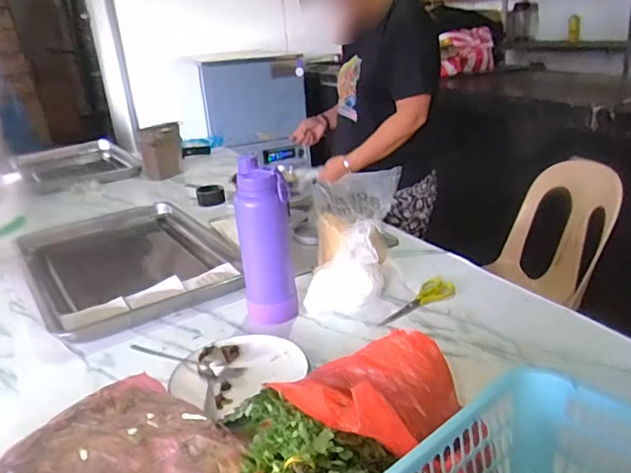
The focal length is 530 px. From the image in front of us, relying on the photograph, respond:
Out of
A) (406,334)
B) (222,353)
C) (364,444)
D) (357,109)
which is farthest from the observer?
(357,109)

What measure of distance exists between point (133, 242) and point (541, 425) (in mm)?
1152

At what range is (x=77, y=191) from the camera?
1884 millimetres

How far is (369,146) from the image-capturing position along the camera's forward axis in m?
1.473

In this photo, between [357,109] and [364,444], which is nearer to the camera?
[364,444]

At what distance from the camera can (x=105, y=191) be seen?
1900 millimetres

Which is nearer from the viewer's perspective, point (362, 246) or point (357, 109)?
point (362, 246)

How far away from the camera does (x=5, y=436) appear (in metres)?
0.799

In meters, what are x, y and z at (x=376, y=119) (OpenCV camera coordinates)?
(0.169, -0.325, 1.461)

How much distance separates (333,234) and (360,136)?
0.535 metres

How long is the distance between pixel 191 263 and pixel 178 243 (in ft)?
0.398

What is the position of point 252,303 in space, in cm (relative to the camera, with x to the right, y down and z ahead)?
(-11.5, 12.4, 99.4)

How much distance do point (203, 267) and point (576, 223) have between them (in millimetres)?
1052

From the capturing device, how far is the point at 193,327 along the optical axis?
1.003m

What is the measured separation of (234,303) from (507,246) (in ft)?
3.522

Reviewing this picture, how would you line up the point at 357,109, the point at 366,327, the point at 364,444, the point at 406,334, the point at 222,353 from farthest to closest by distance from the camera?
the point at 357,109, the point at 366,327, the point at 222,353, the point at 406,334, the point at 364,444

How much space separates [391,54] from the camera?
4.539 feet

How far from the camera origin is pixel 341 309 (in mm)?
1020

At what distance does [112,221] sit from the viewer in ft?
5.008

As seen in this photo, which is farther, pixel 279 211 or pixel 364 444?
pixel 279 211

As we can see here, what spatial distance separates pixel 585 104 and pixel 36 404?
66.91 inches

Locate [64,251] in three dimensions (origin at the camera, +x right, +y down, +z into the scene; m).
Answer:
(-0.636, 0.039, 1.402)

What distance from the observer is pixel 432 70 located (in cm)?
140.4
